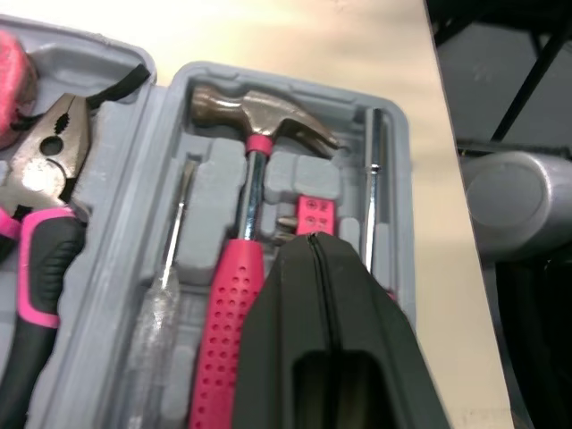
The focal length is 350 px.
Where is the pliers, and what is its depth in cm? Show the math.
Location: (37, 214)
Edge pixels: (33, 390), (48, 111)
Size in pixels = √((48 - 33)² + (390 - 111)²) = 279 px
Real size ≈ 11.3 cm
Distance = focal length · real size / size in pixels = 350 · 11.3 / 279 = 14.2 cm
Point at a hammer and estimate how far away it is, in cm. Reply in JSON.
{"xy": [264, 116], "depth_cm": 16.8}
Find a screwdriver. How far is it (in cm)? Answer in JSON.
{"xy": [138, 411], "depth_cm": 12.2}
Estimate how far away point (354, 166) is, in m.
0.171
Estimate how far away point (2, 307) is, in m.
0.130
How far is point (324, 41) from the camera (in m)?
0.208
